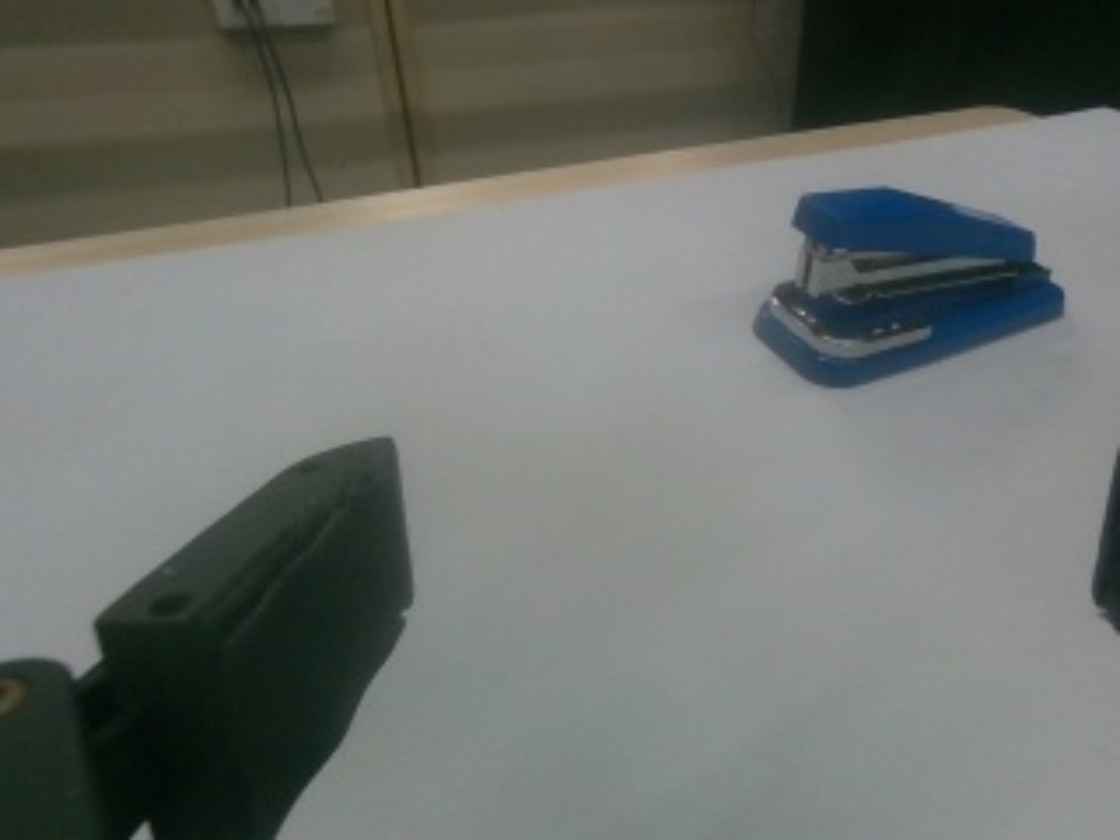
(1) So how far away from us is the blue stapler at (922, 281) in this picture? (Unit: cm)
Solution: Roughly 29.6 cm.
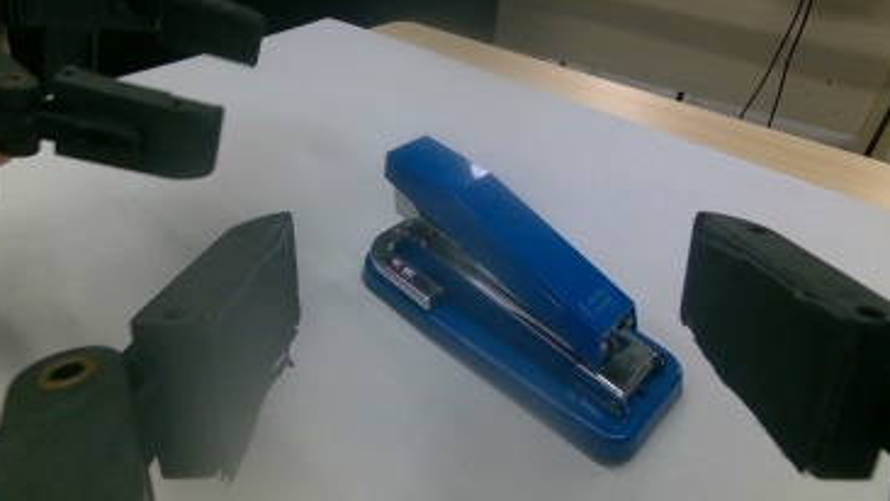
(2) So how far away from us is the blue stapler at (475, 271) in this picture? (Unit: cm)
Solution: Roughly 20.5 cm.
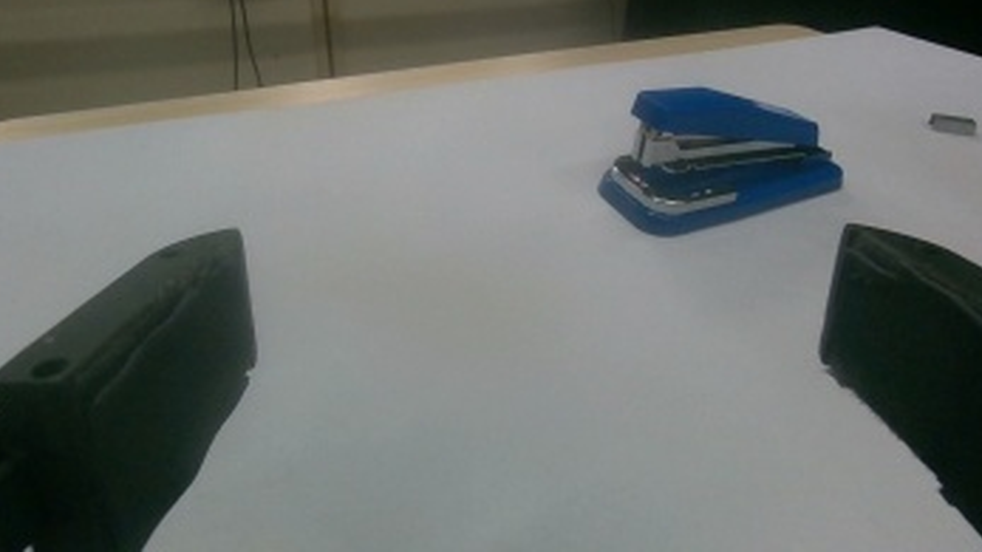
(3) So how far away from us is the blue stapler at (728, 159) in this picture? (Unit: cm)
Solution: Roughly 31.1 cm.
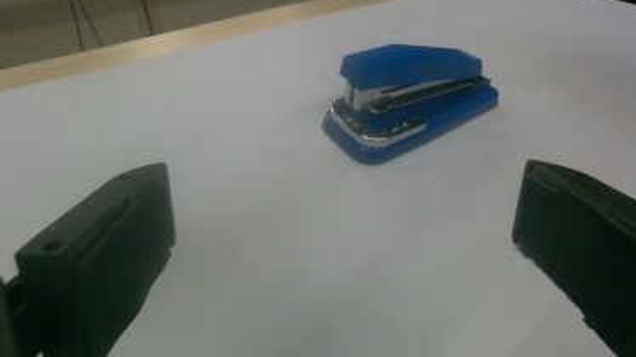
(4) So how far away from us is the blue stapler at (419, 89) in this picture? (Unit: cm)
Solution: Roughly 24.6 cm.
